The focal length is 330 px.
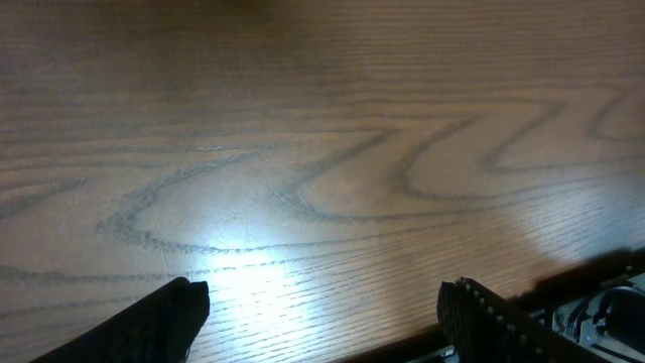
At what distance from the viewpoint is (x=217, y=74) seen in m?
0.21

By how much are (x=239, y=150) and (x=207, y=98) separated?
0.04 meters

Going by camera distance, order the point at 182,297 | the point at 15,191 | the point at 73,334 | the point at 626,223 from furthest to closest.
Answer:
the point at 626,223 → the point at 73,334 → the point at 15,191 → the point at 182,297

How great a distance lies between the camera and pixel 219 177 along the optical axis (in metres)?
0.23

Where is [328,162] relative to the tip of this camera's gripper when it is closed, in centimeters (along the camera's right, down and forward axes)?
(0.3, -4.8, 15.7)

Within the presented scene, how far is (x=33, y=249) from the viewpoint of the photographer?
0.20m

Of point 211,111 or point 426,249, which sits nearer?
point 211,111

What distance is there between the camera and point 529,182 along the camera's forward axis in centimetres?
32.7

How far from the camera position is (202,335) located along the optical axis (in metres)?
0.25

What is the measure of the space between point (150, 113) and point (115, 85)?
25mm

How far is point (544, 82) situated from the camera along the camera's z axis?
12.09 inches

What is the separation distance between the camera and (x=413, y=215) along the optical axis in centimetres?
28.9

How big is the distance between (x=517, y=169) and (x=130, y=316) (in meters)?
0.34

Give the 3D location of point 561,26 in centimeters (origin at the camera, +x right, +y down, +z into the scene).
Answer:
(22.0, -14.4, 30.0)

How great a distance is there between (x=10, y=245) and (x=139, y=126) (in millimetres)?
104

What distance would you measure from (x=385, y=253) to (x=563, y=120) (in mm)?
228

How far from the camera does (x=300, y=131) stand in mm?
241

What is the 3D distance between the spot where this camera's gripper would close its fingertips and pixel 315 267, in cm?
17.6

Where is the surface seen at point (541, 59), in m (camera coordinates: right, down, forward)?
(0.201, -0.113, 0.301)

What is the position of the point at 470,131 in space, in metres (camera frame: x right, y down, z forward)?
(0.129, -0.045, 0.290)

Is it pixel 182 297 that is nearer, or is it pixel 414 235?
pixel 182 297

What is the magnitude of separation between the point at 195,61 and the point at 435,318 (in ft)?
1.01

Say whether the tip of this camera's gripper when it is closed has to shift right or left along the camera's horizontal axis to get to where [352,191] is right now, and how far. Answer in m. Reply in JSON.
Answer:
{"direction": "right", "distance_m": 0.023}

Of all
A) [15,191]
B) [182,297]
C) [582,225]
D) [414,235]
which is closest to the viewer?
[182,297]

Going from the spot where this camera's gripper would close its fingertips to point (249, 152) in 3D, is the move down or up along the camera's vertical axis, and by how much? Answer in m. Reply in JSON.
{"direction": "up", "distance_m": 0.054}

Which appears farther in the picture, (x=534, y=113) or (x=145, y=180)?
(x=534, y=113)

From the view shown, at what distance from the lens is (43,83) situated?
0.19m
